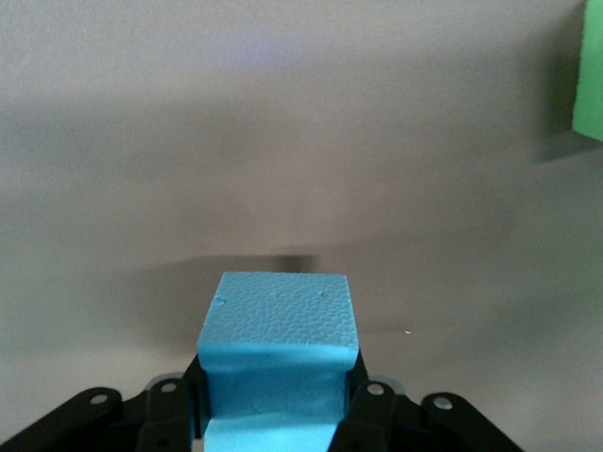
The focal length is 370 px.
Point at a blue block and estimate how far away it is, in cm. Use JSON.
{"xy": [279, 338], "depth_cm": 12.8}
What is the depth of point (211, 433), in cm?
13.6
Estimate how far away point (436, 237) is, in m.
0.210
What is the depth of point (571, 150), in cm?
18.7
